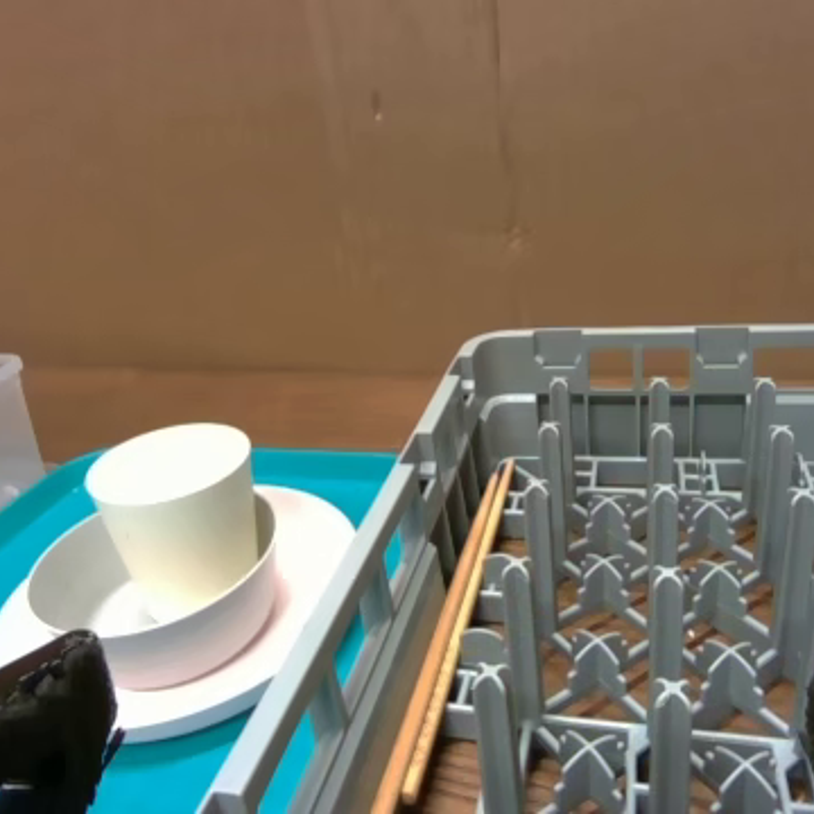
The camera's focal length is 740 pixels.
Which gripper-frame move puts the fingers right at the round plate seen at <159, 713>?
A. right 129 mm, up 180 mm and forward 157 mm
B. left 129 mm, up 180 mm and forward 157 mm
C. left 129 mm, down 180 mm and forward 157 mm
D. right 129 mm, down 180 mm and forward 157 mm
C
Which side would I find the thin stick seen at <496, 489> on relative to my fingers, left or right?
A. left
B. right
B
how much further forward from the fingertips to the thin stick seen at <496, 489>
A. 304 mm
B. 581 mm
C. 1113 mm
A
